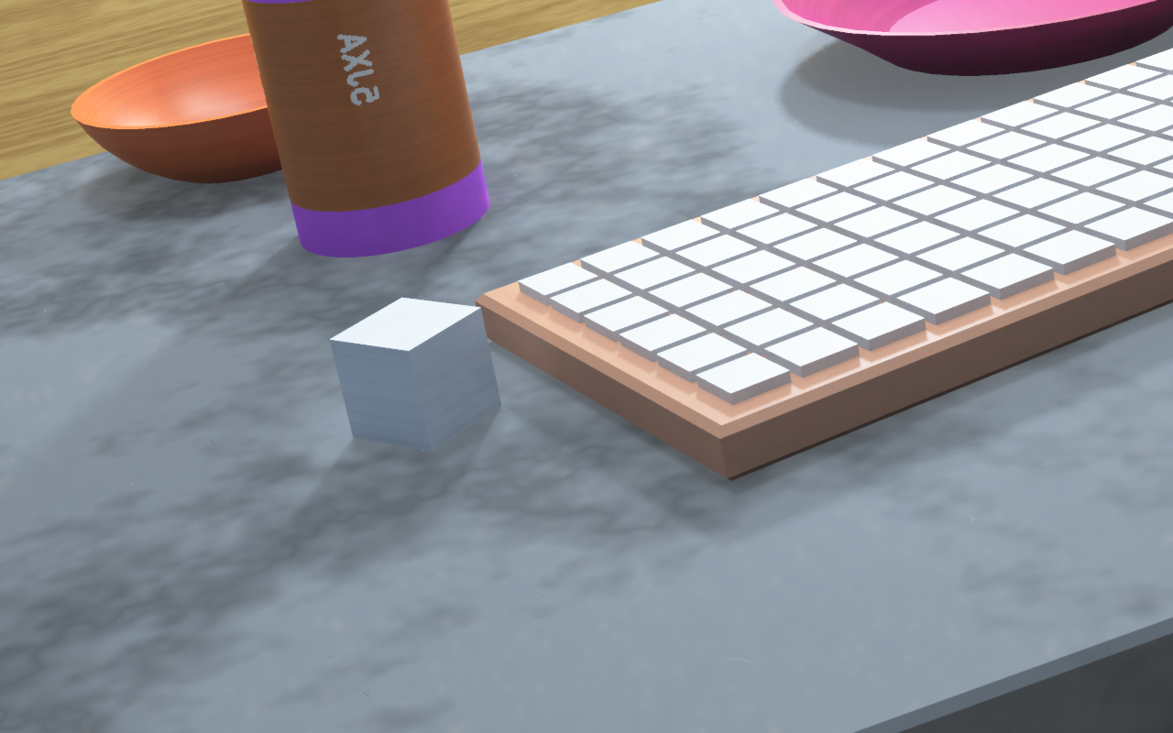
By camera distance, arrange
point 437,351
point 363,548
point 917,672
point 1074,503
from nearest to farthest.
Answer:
point 917,672 < point 1074,503 < point 363,548 < point 437,351

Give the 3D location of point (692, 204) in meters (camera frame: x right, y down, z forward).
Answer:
(0.032, -0.049, 0.741)

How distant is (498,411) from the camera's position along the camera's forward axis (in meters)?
0.622

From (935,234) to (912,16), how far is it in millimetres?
257

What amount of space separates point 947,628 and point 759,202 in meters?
0.221

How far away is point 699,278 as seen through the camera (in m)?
0.635

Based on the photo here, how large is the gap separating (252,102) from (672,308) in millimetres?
328

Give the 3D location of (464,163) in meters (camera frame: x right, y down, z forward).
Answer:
(-0.037, -0.062, 0.756)

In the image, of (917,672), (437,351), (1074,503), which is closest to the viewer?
(917,672)

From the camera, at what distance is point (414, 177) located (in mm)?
744

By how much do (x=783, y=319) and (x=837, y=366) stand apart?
0.029 m

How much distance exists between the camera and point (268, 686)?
51.0 cm

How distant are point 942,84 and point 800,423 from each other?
27.3 cm

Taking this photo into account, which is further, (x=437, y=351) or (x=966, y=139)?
(x=966, y=139)

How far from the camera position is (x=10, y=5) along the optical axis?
3.961ft

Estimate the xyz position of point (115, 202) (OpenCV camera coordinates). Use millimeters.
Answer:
(-163, -57, 853)

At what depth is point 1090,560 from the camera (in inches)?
19.54

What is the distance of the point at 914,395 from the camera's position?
1.889 feet

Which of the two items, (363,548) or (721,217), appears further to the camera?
(721,217)

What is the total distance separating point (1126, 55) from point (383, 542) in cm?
35.2

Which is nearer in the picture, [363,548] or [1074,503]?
[1074,503]

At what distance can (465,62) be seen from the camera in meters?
0.940

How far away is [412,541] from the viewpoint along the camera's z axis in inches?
22.10
